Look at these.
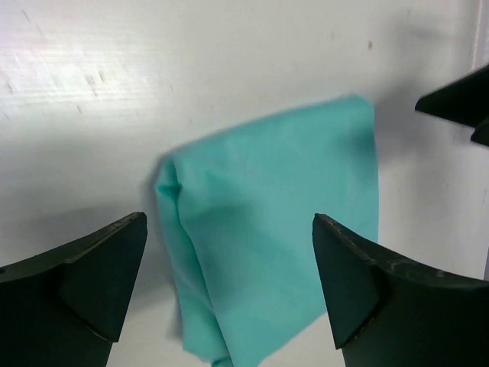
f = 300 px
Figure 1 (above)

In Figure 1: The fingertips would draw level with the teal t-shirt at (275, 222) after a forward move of 5cm.
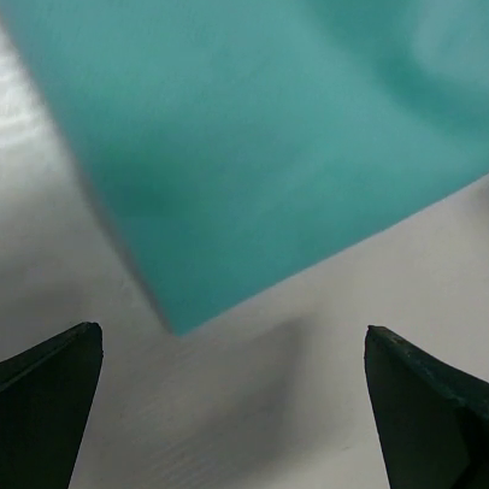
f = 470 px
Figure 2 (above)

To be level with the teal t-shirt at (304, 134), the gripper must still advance 7cm.
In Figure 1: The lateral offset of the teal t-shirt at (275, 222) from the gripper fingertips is 3cm to the right.
